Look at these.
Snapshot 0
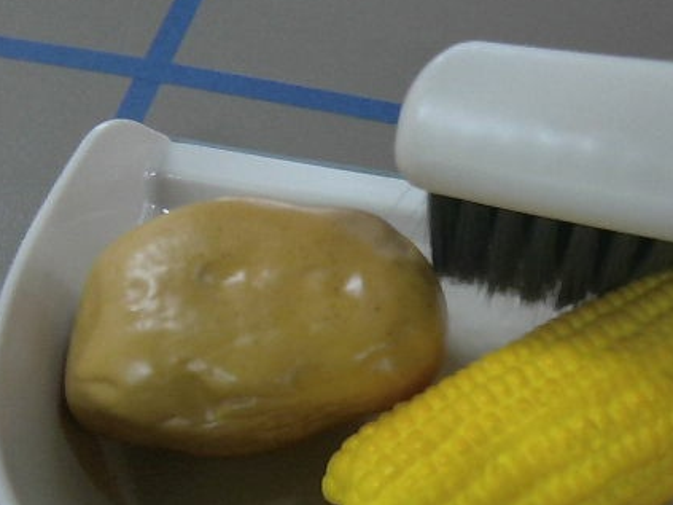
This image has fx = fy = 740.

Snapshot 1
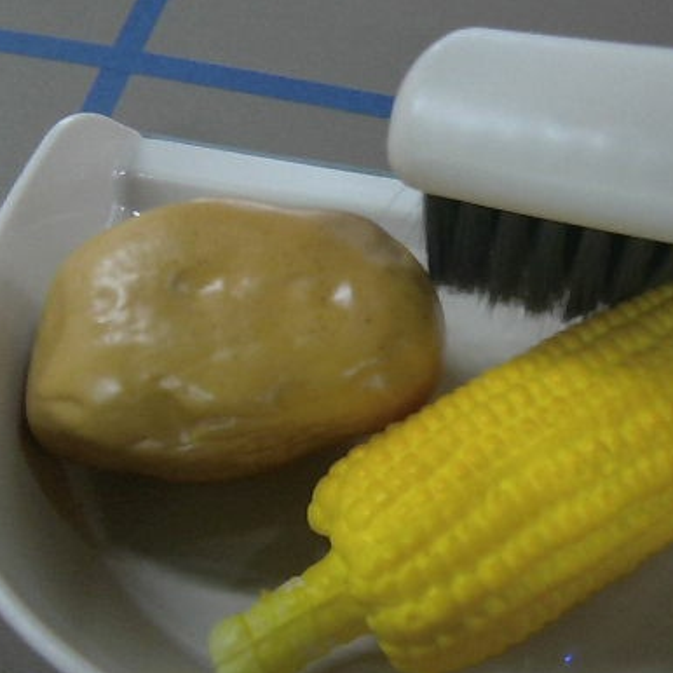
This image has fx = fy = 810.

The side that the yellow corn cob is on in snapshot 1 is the right.
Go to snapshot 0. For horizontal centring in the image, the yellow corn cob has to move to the left.
